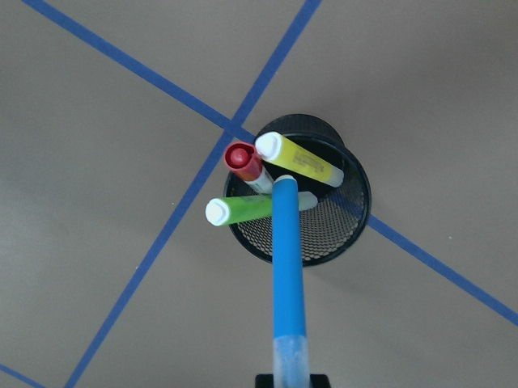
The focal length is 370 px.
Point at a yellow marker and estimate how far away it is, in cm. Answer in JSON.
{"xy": [278, 149], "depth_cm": 19.2}
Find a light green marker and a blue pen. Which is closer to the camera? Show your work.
Light green marker: pixel (227, 210), depth: about 20.3 cm
Blue pen: pixel (290, 339), depth: about 14.8 cm
Compare the depths: 14.8 < 20.3
Answer: blue pen
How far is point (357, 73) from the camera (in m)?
0.29
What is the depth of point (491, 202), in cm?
31.0
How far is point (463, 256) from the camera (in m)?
0.33
